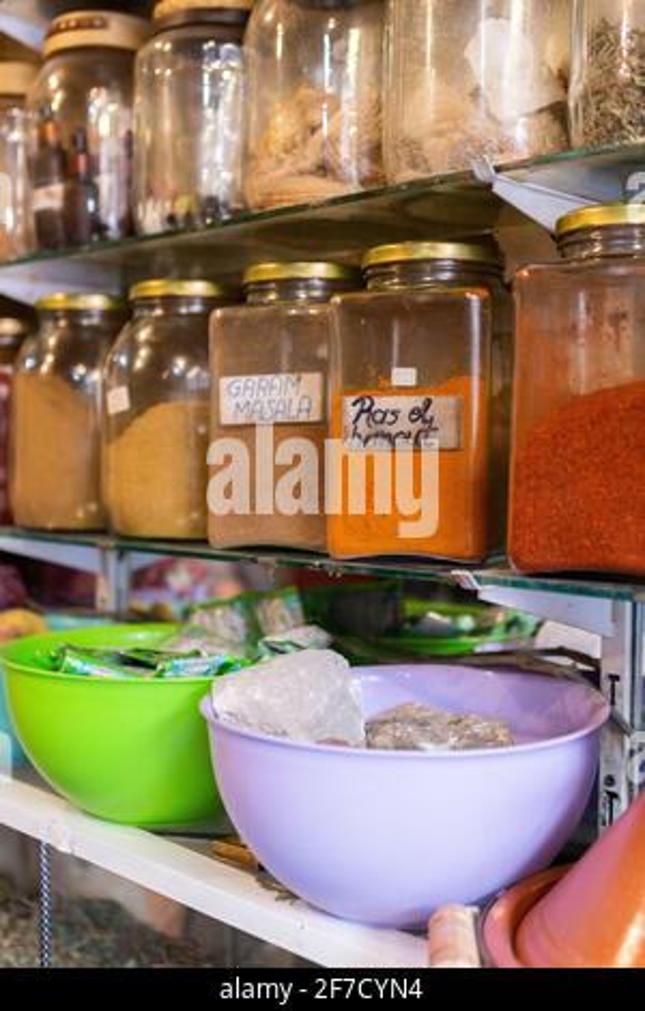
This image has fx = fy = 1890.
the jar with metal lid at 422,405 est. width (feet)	0.4
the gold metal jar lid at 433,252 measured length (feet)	0.3
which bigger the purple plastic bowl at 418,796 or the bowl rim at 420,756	bowl rim
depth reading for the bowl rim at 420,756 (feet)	4.0
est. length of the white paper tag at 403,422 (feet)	0.3
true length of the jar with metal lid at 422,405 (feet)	0.8
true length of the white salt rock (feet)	0.4
